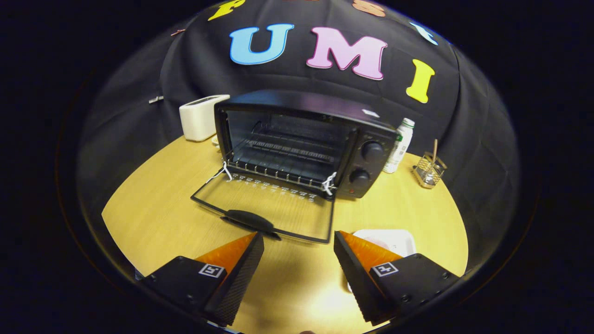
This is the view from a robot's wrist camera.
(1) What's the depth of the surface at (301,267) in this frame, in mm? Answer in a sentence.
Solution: From where the picture was taken, the surface at (301,267) is about 208 mm away.
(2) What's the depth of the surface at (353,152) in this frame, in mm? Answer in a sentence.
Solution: From where the picture was taken, the surface at (353,152) is about 250 mm away.
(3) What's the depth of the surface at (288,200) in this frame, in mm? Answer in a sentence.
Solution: From where the picture was taken, the surface at (288,200) is about 321 mm away.
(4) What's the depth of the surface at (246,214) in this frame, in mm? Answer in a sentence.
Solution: From where the picture was taken, the surface at (246,214) is about 228 mm away.
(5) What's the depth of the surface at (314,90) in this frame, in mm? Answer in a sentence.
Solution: From where the picture was taken, the surface at (314,90) is about 597 mm away.
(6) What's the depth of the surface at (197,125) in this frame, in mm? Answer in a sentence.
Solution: From where the picture was taken, the surface at (197,125) is about 403 mm away.
